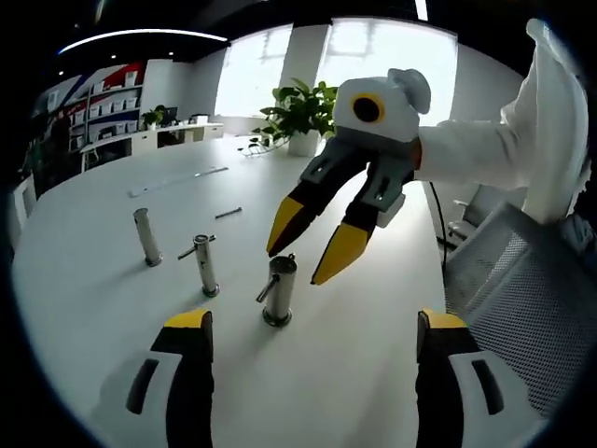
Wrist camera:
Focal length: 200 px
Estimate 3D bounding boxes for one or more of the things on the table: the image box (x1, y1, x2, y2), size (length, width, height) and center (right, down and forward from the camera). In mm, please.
- metal cylindrical post: [193, 234, 220, 297]; [14, 11, 64]; [-83, 41, 161] mm
- metal cylindrical post: [263, 254, 297, 327]; [22, 17, 66]; [-16, 59, 150] mm

